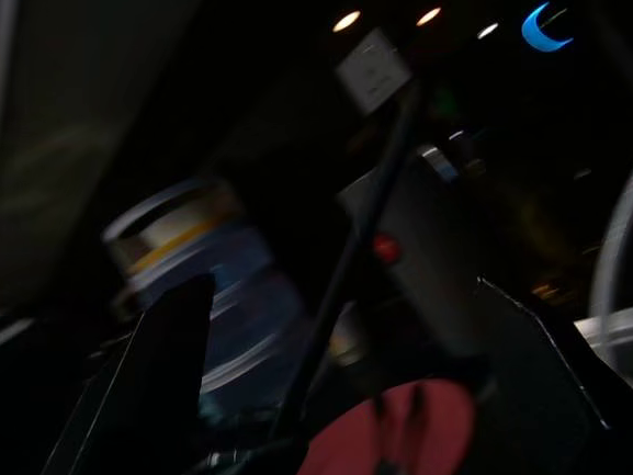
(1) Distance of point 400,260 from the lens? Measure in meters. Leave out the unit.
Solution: 0.475
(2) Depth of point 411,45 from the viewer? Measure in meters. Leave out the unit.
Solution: 0.523
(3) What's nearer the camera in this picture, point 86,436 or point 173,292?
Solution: point 86,436
